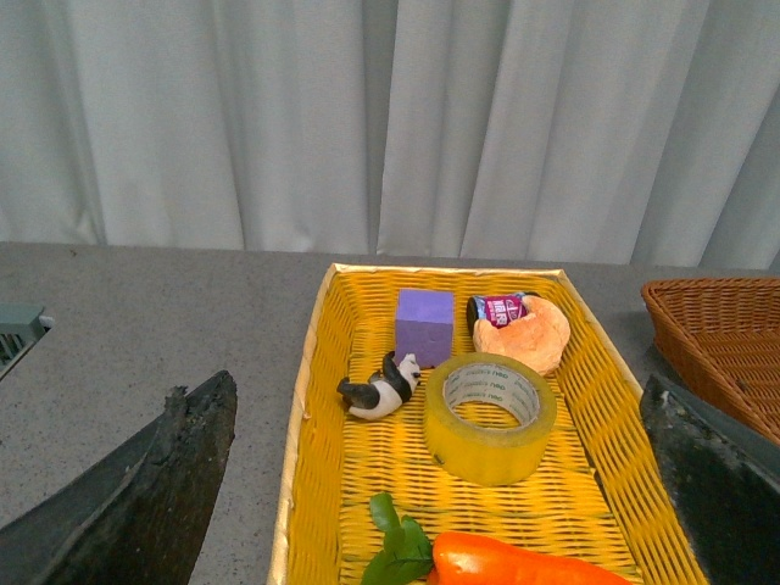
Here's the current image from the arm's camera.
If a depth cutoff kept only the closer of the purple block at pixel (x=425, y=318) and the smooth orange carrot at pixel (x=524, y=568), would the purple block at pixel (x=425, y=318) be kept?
No
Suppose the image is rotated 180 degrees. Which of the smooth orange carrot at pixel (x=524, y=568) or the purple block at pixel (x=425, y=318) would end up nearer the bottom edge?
The purple block
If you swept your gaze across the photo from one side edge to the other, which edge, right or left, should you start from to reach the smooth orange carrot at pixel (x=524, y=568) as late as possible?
Left
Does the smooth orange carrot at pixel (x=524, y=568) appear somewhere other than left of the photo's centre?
Yes
